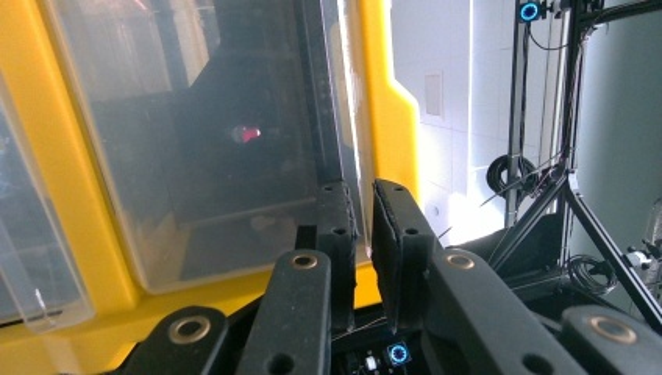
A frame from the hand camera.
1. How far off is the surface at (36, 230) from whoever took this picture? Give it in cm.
9.4 cm
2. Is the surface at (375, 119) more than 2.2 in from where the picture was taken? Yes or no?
yes
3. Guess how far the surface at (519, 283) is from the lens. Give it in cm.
133.2 cm
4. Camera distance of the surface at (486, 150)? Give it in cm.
191.8 cm
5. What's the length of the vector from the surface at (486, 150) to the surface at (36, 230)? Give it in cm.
207.9 cm
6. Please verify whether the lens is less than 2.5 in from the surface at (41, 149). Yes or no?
no
